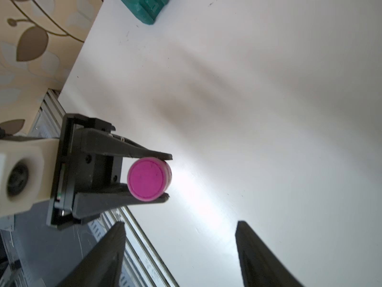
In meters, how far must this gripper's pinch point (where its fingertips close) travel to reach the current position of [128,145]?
0.094

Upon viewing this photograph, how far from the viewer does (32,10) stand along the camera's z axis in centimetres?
36.7

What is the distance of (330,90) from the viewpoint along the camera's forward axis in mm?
242

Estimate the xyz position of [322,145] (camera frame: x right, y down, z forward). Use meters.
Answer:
(0.183, 0.003, 0.243)

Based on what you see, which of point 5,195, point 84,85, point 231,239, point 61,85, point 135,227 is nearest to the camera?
point 5,195

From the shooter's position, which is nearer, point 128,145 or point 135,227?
point 128,145

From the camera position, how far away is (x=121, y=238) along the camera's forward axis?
0.090 m

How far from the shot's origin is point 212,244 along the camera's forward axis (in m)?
0.290

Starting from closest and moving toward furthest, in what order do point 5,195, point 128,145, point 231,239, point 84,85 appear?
point 5,195 < point 128,145 < point 231,239 < point 84,85

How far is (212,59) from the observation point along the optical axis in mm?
300

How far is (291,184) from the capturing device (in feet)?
0.832

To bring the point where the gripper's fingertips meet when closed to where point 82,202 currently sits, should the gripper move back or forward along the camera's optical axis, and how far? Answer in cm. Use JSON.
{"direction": "forward", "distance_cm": 4.4}

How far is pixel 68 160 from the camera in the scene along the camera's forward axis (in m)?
0.146

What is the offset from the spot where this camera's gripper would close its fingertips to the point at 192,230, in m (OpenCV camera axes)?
(0.009, 0.101, 0.208)

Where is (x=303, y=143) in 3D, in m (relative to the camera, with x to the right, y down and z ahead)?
(0.163, 0.000, 0.250)

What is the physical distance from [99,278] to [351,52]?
1.151ft

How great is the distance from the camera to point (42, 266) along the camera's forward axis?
458mm

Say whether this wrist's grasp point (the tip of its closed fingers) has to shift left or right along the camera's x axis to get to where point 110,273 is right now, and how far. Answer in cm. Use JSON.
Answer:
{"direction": "left", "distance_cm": 3.3}

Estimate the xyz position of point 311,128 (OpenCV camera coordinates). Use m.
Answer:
(0.171, -0.020, 0.248)

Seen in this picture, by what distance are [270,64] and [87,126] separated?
0.280 metres

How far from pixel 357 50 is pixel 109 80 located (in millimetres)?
461

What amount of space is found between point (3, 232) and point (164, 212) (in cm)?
72.1

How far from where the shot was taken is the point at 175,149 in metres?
0.320

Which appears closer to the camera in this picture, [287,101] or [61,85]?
[287,101]

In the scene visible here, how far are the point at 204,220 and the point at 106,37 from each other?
47.3cm

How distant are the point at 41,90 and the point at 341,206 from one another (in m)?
0.781

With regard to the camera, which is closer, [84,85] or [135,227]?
[135,227]
